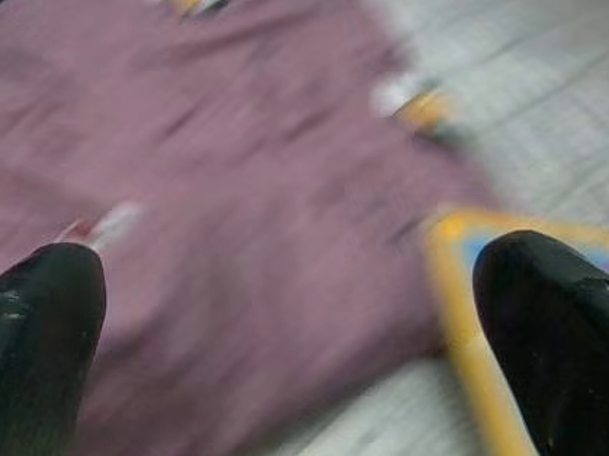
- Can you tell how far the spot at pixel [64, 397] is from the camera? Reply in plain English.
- The camera is 80 mm from the spot at pixel [64, 397].
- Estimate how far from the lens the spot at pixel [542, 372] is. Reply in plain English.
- 83 mm from the camera.
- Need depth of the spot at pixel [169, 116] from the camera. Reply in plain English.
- Approximately 434 mm.
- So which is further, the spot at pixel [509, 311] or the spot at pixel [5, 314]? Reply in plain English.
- The spot at pixel [509, 311] is farther.
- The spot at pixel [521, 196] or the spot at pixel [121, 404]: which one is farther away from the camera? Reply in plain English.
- The spot at pixel [521, 196] is the more distant one.
